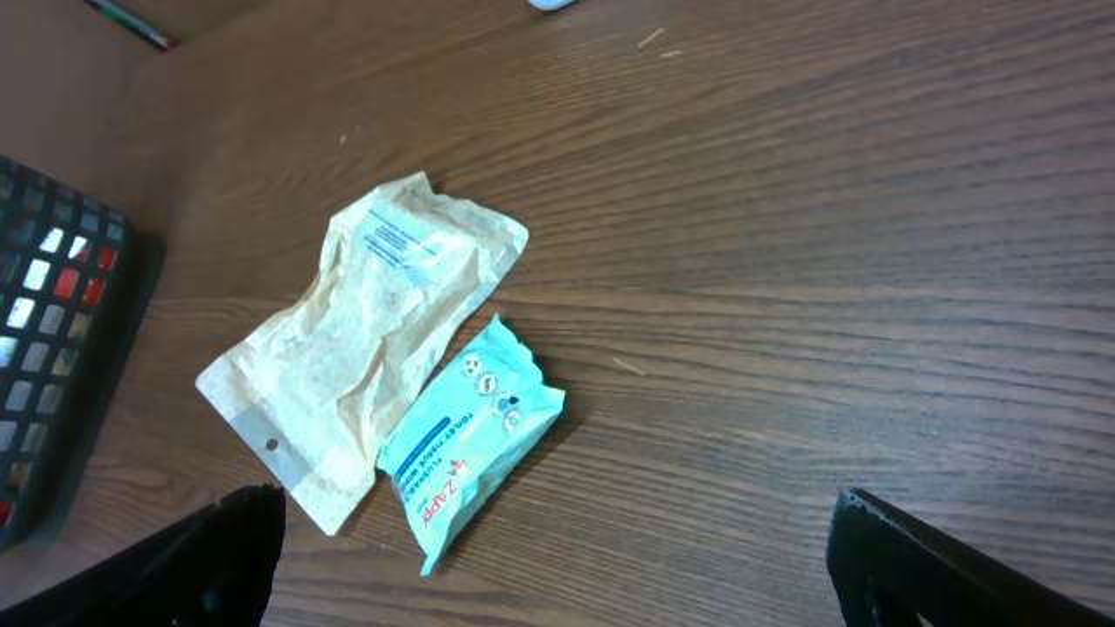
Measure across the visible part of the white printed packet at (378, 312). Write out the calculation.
True span ≈ 23.1 cm
Opposite edges: (263, 459), (467, 200)
Span in pixels = √((467 − 263)² + (459 − 200)²) = 330 px
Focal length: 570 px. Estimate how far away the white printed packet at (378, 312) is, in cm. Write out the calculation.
Distance from the camera = focal length × true span ÷ span in pixels = 570 × 23.1 ÷ 330 = 39.9 cm
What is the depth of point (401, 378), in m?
0.36
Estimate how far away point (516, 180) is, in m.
0.38
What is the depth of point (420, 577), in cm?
32.1
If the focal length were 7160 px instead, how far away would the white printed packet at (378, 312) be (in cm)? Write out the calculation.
Distance from the camera = focal length × true span ÷ span in pixels = 7160 × 23.1 ÷ 330 = 501.2 cm
